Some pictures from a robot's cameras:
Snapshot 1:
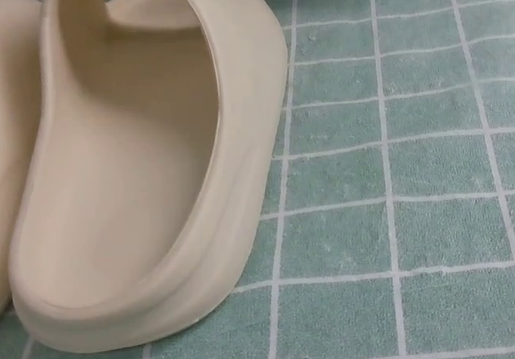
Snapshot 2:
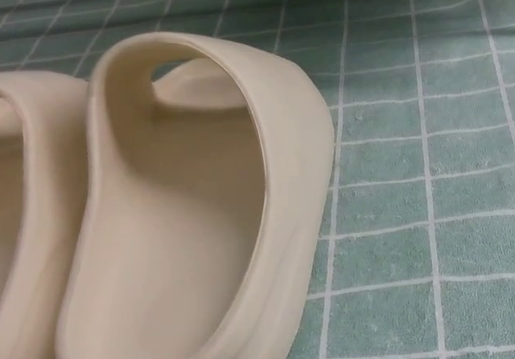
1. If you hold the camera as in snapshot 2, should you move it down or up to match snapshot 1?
Down
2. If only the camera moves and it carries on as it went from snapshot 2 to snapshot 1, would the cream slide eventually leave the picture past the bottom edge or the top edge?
The top edge
